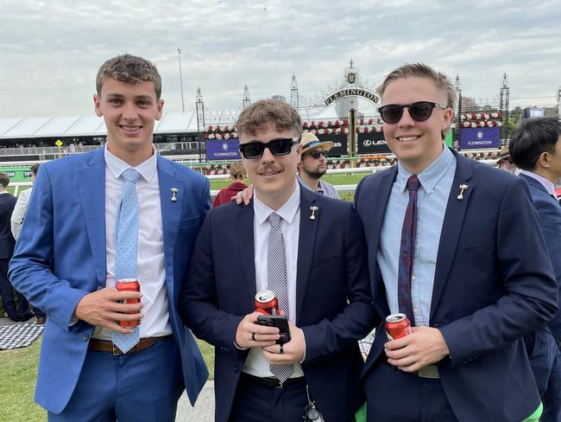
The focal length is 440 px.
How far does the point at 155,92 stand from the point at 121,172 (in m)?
0.46

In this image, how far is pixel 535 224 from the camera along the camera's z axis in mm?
1825

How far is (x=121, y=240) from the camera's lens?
2.19 meters

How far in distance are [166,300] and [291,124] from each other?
1.13 meters

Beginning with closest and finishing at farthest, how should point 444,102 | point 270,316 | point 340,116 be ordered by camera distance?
point 270,316 → point 444,102 → point 340,116

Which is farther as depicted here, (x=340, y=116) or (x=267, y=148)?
(x=340, y=116)

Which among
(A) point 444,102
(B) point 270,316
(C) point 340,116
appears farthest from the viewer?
(C) point 340,116

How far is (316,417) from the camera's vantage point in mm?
2018

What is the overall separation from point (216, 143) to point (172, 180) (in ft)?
69.3

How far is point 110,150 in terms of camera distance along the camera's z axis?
92.0 inches

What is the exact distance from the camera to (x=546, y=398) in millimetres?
2779

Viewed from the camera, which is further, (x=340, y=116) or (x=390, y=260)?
(x=340, y=116)

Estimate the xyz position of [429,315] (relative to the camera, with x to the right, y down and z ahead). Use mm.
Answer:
(647, 452, 1918)

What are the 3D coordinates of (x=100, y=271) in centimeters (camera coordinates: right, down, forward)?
(-88, 30, 216)

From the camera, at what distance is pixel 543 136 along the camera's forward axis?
280 cm

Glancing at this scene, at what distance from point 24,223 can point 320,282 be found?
153cm

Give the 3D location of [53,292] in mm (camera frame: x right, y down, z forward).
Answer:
(-1077, 388, 2098)

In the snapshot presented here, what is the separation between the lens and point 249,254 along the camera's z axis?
2105 mm

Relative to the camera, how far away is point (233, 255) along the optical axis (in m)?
2.13

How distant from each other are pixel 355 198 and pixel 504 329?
0.95m

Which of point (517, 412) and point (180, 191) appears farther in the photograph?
point (180, 191)

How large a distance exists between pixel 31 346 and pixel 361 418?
4.79 metres

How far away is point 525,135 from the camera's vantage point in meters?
2.90
